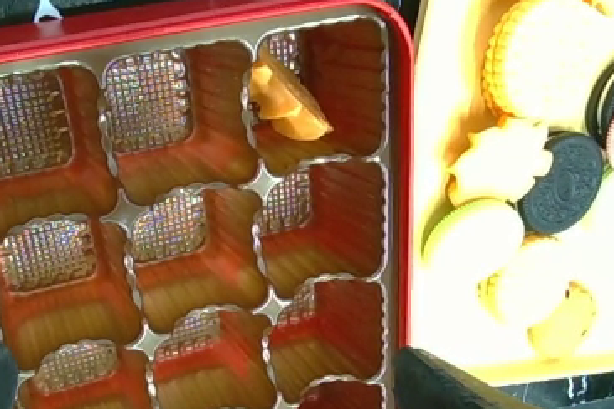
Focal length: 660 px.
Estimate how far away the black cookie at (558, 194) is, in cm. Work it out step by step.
Real size ≈ 4.6 cm
Opposite edges: (541, 234), (586, 136)
Apparent size = √((586 - 541)² + (234 - 136)²) = 108 px
Depth = focal length · real size / apparent size = 660 · 4.6 / 108 = 28.1 cm
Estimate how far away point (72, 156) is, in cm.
21.7
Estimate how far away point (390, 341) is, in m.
0.234
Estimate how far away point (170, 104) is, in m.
0.223
